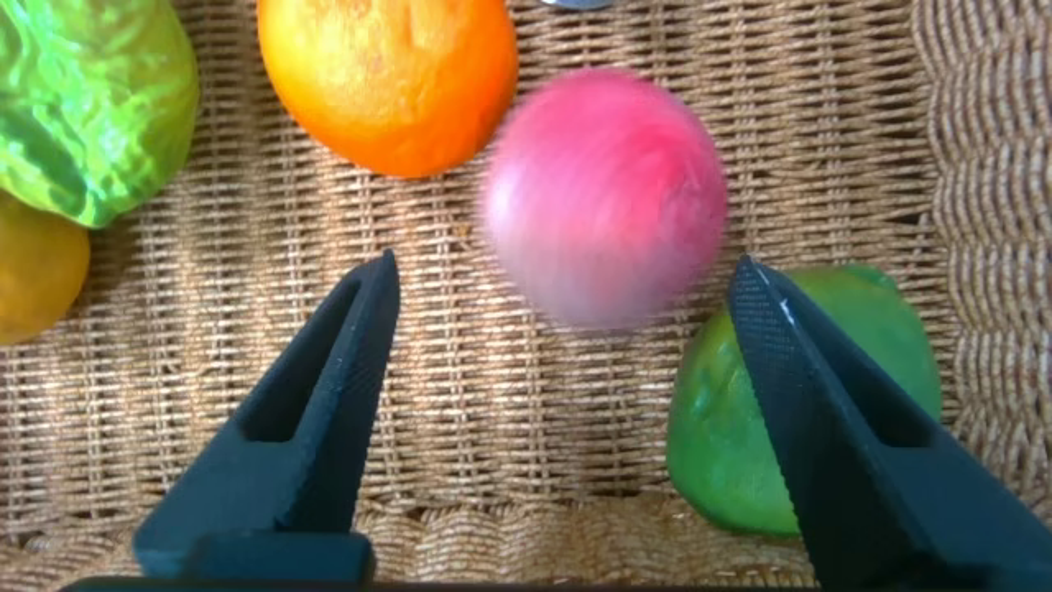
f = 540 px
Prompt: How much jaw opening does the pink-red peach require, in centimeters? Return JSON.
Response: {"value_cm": 6.8}

